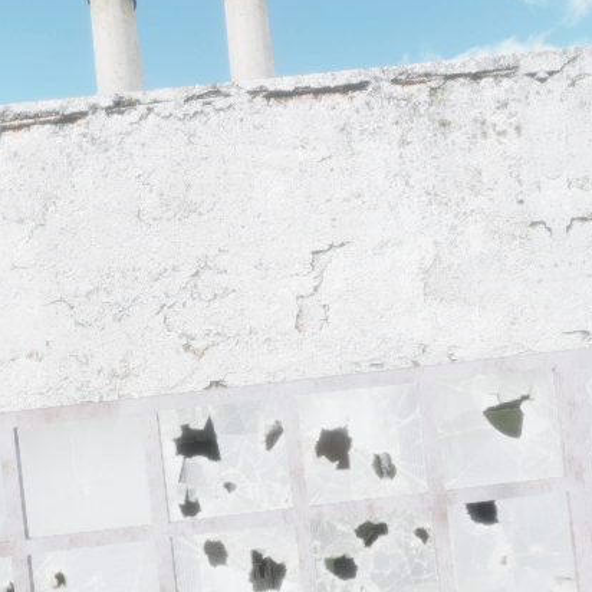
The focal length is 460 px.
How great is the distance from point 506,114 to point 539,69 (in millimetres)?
525

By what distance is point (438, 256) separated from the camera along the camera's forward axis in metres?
4.33

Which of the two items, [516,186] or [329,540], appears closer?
[516,186]

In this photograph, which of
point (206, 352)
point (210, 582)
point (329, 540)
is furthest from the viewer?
point (210, 582)

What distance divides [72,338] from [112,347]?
376 mm

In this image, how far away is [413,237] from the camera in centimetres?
434

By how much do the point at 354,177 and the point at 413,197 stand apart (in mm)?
579

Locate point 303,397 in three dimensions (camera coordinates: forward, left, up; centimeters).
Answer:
(1171, -20, -267)

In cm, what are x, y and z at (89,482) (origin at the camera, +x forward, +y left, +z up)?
(1129, 524, -476)

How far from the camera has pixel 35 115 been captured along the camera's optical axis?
14.5 ft

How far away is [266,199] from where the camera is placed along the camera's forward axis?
436cm

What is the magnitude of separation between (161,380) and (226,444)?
17.3 metres

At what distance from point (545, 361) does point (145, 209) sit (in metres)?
3.98

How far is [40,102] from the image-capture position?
4422 mm

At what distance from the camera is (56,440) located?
40.7ft

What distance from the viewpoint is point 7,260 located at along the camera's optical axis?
4.27 meters

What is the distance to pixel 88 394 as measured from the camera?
4.15 meters

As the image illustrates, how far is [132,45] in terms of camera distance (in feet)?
82.8

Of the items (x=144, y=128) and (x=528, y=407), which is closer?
(x=144, y=128)

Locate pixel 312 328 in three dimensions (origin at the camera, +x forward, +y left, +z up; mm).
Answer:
(4243, -152, -317)

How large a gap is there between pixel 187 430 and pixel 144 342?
19.0 metres

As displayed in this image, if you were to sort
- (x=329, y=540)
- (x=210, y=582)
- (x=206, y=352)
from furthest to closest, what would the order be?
(x=210, y=582) → (x=329, y=540) → (x=206, y=352)
